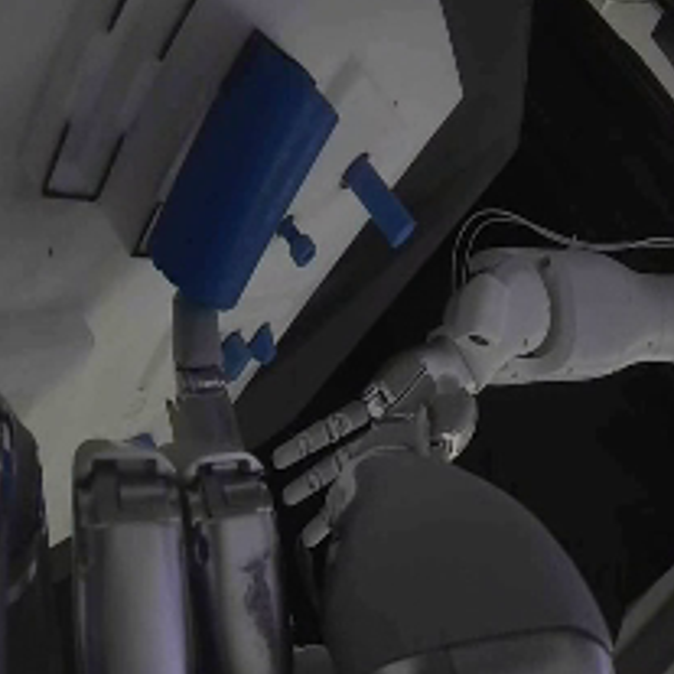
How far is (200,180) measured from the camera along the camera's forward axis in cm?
11.8

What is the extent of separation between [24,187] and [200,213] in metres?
0.05

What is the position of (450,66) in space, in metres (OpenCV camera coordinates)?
(0.074, -0.140, 0.262)

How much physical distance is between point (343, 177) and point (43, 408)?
178 millimetres

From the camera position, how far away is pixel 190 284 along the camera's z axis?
0.406 ft

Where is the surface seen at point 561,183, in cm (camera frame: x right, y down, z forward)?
(68.3, -38.2, 122.8)

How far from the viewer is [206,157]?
11.7 centimetres

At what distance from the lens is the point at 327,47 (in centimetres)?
16.1

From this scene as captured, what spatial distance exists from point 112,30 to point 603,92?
149.0 cm

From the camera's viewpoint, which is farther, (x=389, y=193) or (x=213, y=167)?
(x=389, y=193)

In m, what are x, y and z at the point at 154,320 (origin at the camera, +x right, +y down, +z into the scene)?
(-0.087, -0.007, 0.199)

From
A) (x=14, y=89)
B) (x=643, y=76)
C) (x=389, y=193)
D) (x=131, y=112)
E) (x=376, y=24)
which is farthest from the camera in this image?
(x=643, y=76)

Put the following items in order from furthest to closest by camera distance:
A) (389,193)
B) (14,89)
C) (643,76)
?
(643,76), (389,193), (14,89)

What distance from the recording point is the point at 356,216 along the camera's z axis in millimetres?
308

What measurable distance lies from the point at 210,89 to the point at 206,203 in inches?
1.03

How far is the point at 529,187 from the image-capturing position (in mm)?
1263

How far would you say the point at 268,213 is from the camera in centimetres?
12.4

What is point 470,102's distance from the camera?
0.34 m

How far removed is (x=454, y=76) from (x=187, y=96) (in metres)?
0.23

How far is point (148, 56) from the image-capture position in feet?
0.31

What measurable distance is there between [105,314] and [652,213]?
1.45 metres

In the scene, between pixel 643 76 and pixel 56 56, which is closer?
pixel 56 56

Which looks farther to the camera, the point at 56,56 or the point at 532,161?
the point at 532,161
